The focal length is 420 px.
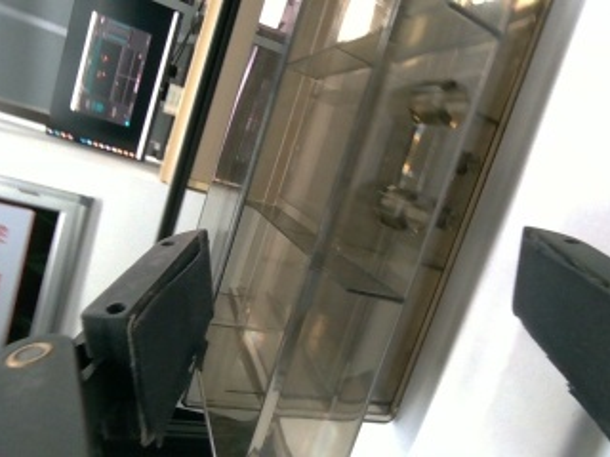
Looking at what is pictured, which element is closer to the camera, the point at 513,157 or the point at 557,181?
the point at 557,181

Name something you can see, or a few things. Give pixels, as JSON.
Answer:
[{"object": "box", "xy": [365, 191]}]

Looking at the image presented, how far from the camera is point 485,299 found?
173 mm

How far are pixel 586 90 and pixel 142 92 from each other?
1.71 metres

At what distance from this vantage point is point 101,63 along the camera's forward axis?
156.5cm

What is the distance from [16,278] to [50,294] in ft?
0.34

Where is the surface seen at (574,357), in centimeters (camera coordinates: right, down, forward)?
(5.1, 2.5, 7.6)

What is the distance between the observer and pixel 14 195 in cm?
123.3

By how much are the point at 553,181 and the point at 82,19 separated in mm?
1788

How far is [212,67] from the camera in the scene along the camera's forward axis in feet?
3.60

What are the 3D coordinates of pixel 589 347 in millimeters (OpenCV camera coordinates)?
(51, 21, 72)

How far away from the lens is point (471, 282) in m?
0.18

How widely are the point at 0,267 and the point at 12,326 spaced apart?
201 mm

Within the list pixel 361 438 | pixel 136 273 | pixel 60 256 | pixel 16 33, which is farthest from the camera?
pixel 16 33

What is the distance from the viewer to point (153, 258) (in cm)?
8.6

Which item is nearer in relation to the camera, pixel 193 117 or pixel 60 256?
pixel 193 117

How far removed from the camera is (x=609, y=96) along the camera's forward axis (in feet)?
0.47

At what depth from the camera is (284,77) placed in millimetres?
154
